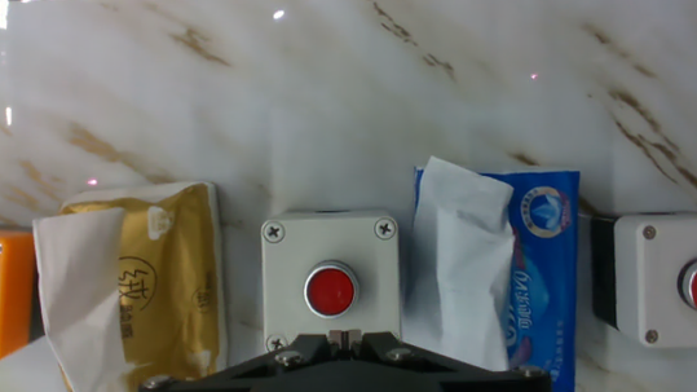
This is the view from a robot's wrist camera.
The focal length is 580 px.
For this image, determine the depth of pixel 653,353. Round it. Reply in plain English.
In this image, the depth of pixel 653,353 is roughly 0.37m.
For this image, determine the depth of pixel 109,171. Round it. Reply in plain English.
In this image, the depth of pixel 109,171 is roughly 0.39m.
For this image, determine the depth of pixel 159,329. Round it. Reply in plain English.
In this image, the depth of pixel 159,329 is roughly 0.32m.
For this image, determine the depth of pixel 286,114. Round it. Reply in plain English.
In this image, the depth of pixel 286,114 is roughly 0.39m.
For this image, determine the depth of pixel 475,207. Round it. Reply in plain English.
In this image, the depth of pixel 475,207 is roughly 0.31m.
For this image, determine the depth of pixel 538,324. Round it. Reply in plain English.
In this image, the depth of pixel 538,324 is roughly 0.34m.
